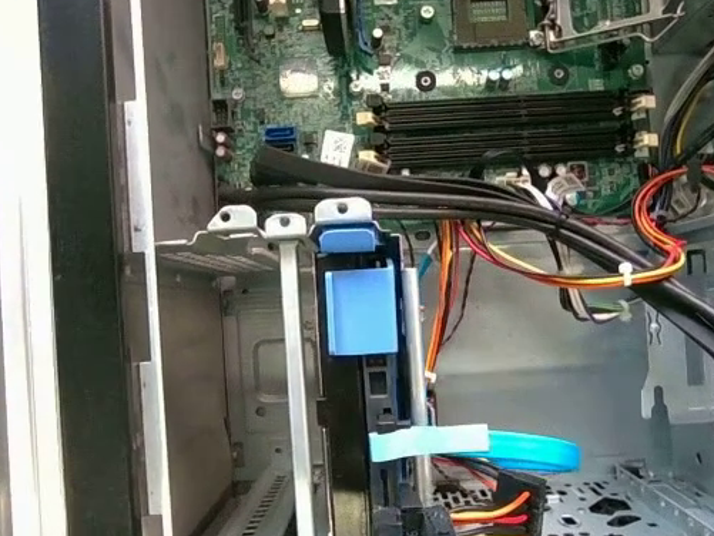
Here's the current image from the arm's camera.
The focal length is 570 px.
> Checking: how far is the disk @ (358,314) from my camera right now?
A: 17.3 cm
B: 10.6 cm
A
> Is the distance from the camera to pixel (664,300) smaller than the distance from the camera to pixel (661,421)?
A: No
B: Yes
B
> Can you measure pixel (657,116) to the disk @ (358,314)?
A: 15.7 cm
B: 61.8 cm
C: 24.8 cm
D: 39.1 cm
C
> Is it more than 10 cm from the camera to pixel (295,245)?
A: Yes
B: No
A
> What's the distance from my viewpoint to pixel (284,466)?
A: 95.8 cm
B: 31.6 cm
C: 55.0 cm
B
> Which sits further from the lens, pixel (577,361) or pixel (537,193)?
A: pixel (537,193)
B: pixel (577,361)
B
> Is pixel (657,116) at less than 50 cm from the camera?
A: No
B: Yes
B
